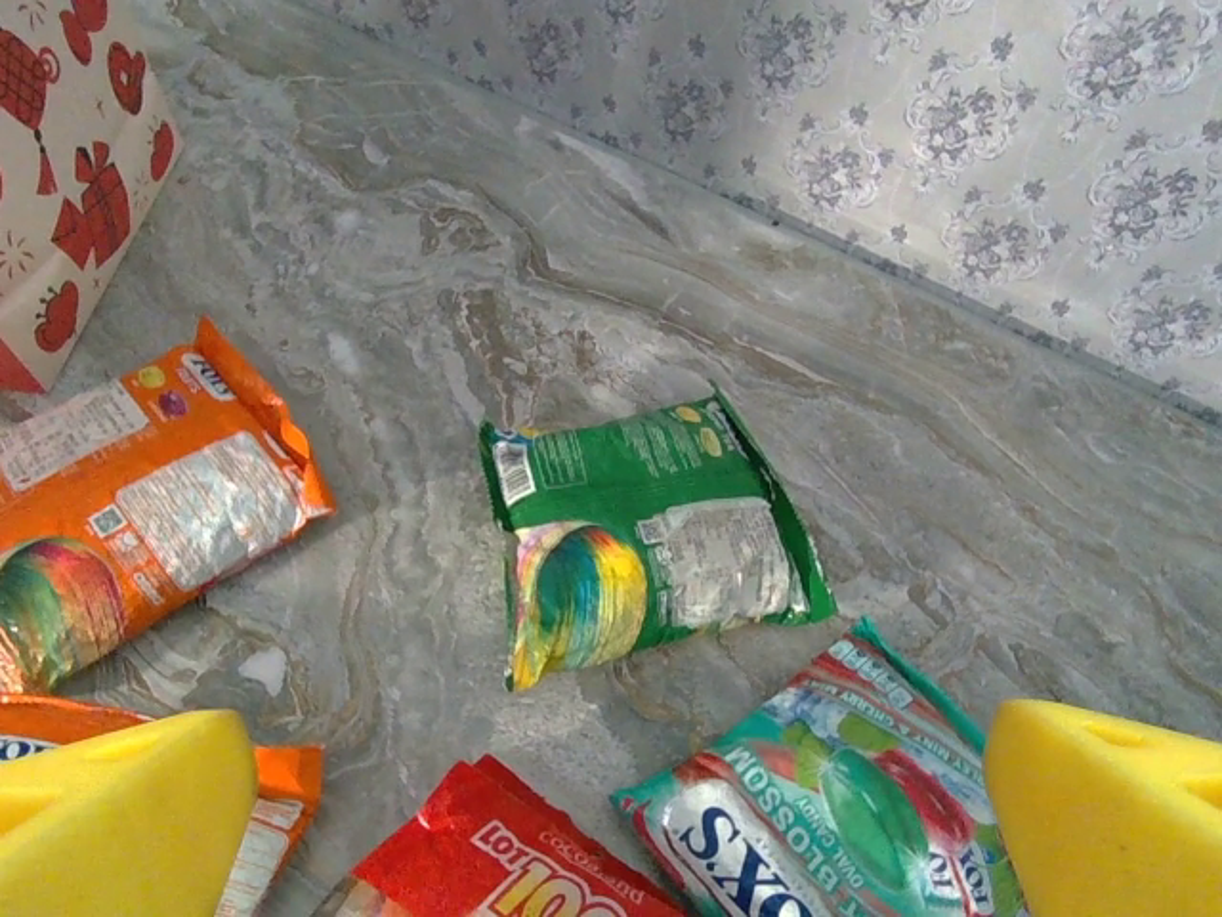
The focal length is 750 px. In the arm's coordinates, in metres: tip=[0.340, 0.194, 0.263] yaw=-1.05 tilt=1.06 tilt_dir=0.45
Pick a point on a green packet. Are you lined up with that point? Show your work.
Green packet: at (650, 545)
Where the gripper would land, going straight down: (555, 892)
Gap right in the picture ≈ 0.038 m
Gap up in the picture ≈ 0.134 m
Picture right, in the arm's axes = (cos(yaw), sin(yaw)) = (cos(-1.05), sin(-1.05)) = (0.498, -0.867)
Picture up, in the arm's axes = (-sin(yaw), cos(yaw)) = (0.867, 0.498)
Move = gap right · picture right + gap up · picture up = 0.038 · (0.498, -0.867) + 0.134 · (0.867, 0.498) = (0.135, 0.034) m
New position = tip + move = (0.340, 0.194) + (0.135, 0.034) = (0.475, 0.228) m
Length of the move = √(0.135² + 0.034²) = 0.139 m
Lined up (within 0.02 m)? 0.139 ≥ 0.02, so no
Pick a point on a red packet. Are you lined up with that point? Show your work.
Red packet: at (497, 860)
Where the gripper would land, going straight down: (555, 892)
Gap right in the picture ≈ -0.020 m
Gap up in the picture ≈ 0.009 m
Picture right, in the arm's axes = (cos(yaw), sin(yaw)) = (cos(-1.05), sin(-1.05)) = (0.498, -0.867)
Picture up, in the arm's axes = (-sin(yaw), cos(yaw)) = (0.867, 0.498)
Move = gap right · picture right + gap up · picture up = -0.020 · (0.498, -0.867) + 0.009 · (0.867, 0.498) = (-0.002, 0.022) m
New position = tip + move = (0.340, 0.194) + (-0.002, 0.022) = (0.338, 0.216) m
Length of the move = √((-0.002)² + 0.022²) = 0.022 m
Lined up (within 0.02 m)? 0.022 ≥ 0.02, so no
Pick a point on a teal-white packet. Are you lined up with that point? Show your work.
Teal-white packet: at (842, 805)
Where the gripper would land, going straight down: (555, 892)
Gap right in the picture ≈ 0.110 m
Gap up in the picture ≈ 0.029 m
Picture right, in the arm's axes = (cos(yaw), sin(yaw)) = (cos(-1.05), sin(-1.05)) = (0.498, -0.867)
Picture up, in the arm's axes = (-sin(yaw), cos(yaw)) = (0.867, 0.498)
Move = gap right · picture right + gap up · picture up = 0.110 · (0.498, -0.867) + 0.029 · (0.867, 0.498) = (0.080, -0.081) m
New position = tip + move = (0.340, 0.194) + (0.080, -0.081) = (0.420, 0.113) m
Length of the move = √(0.080² + (-0.081)²) = 0.114 m
Lined up (within 0.02 m)? 0.114 ≥ 0.02, so no
